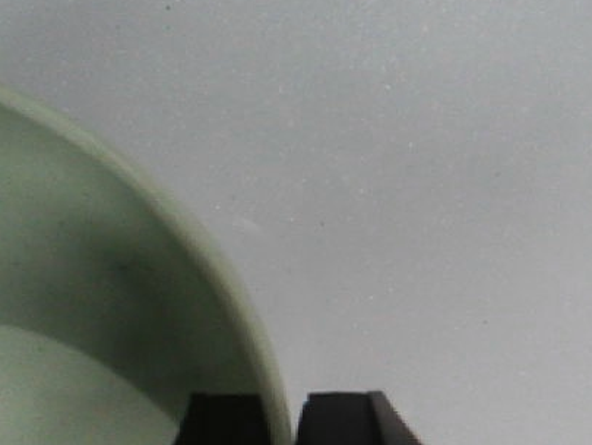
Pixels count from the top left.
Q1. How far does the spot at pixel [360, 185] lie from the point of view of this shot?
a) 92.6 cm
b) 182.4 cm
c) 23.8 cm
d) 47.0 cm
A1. c

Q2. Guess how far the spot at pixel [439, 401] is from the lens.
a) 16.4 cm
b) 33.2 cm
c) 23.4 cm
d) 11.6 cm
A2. c

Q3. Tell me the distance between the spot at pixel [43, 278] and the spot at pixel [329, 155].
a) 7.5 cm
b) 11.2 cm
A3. b

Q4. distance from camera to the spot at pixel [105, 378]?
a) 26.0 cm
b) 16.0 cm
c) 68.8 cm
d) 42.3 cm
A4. b

